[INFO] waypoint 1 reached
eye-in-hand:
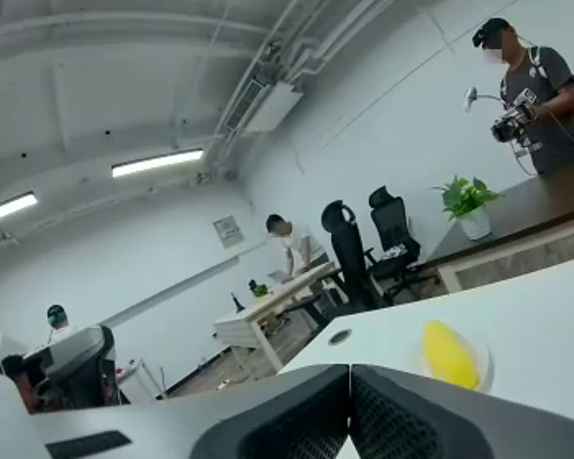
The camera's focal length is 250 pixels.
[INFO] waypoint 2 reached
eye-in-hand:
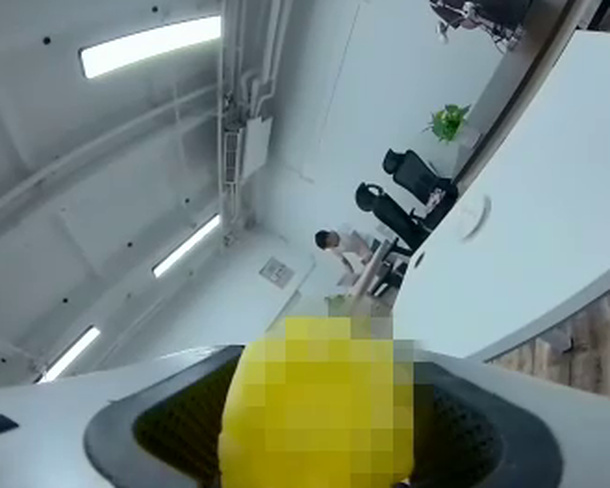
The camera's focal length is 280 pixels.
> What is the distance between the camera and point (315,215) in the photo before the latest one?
Around 4.2 m.
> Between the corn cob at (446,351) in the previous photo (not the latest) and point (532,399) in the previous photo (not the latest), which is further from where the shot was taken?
The corn cob at (446,351) in the previous photo (not the latest).
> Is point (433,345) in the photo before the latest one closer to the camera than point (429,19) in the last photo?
Yes.
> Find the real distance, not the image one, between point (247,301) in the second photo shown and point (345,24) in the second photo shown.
Around 4.6 m.
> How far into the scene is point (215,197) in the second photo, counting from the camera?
Around 4.7 m.
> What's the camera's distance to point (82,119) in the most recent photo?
Around 2.2 m.
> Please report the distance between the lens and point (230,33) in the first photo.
Around 2.6 m.
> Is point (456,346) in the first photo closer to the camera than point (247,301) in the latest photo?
Yes.
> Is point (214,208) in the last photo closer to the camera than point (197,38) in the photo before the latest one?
No.
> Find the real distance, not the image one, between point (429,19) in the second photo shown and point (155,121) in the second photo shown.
Around 3.2 m.
